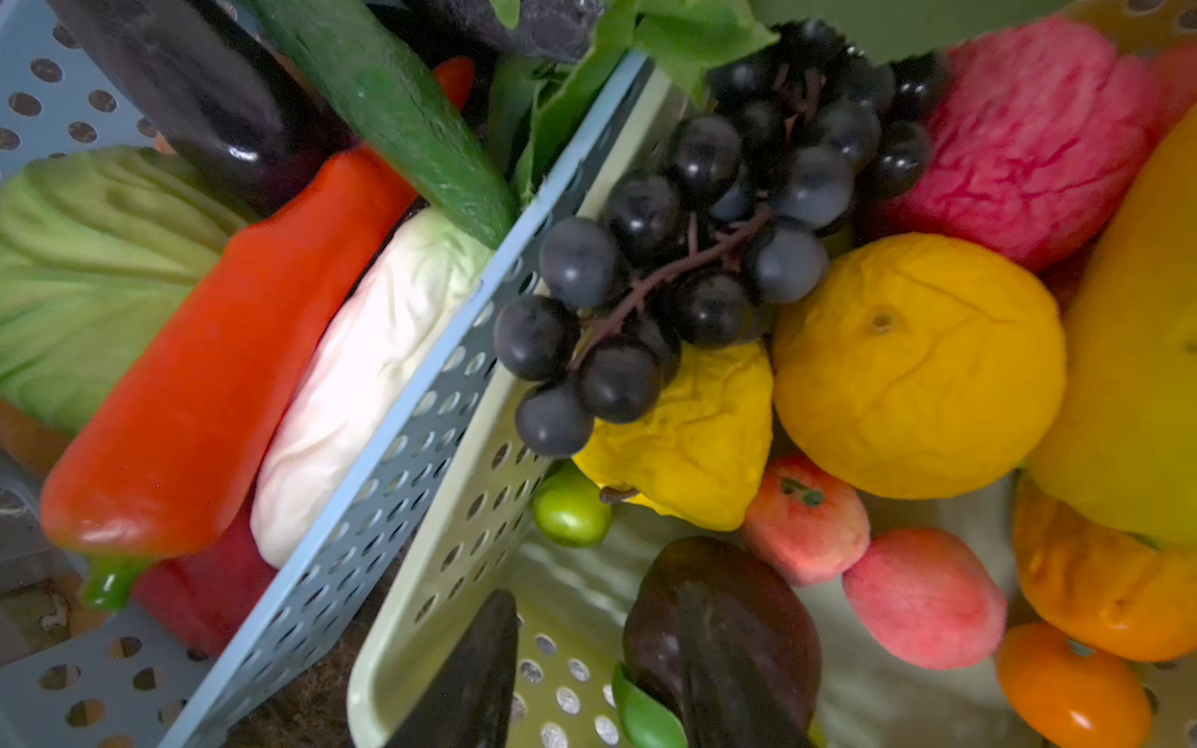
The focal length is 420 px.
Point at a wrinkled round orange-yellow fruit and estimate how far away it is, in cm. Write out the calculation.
Location: (920, 362)
Edges: (919, 234), (919, 499)
Size in pixels = 499 - 234 = 265 px
True size ≈ 6.5 cm
Depth = focal length · true size / size in pixels = 420 · 6.5 / 265 = 10.3 cm
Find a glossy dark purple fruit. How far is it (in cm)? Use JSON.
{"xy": [776, 624], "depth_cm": 11.9}
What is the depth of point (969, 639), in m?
0.118
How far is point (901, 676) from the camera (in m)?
0.153
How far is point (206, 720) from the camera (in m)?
0.115
